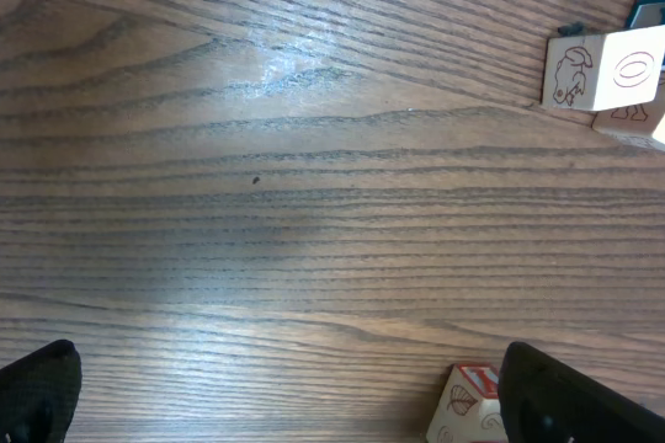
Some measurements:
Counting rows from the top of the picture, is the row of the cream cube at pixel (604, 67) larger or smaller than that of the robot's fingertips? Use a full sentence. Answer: The row number is smaller for the cream cube at pixel (604, 67).
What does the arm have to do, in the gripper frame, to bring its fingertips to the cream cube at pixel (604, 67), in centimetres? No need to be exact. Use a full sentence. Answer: The hand-frame displacement from the fingertips to the cream cube at pixel (604, 67) is 13 centimeters right, 6 centimeters up and 10 centimeters forward.
